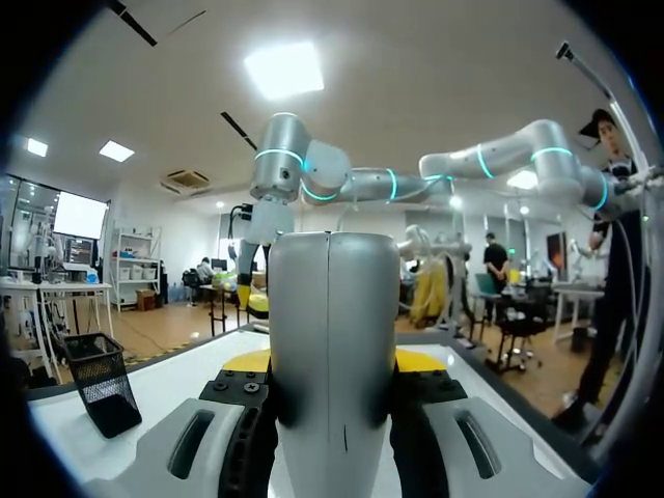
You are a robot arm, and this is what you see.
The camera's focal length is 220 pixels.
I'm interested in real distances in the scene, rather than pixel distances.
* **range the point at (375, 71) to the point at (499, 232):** 4.49 m
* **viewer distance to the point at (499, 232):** 4.09 m
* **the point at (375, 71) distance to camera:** 1.42 m
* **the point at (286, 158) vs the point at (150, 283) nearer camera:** The point at (286, 158)
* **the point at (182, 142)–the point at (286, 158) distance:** 3.08 m
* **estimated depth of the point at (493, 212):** 4.25 m
